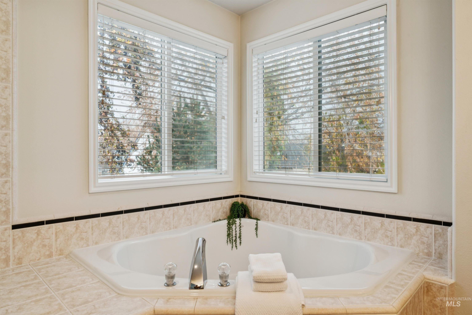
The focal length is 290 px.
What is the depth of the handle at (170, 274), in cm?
131.9
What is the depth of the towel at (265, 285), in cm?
128.6
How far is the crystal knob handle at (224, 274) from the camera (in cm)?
131.9
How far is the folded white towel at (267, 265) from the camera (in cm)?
128.4
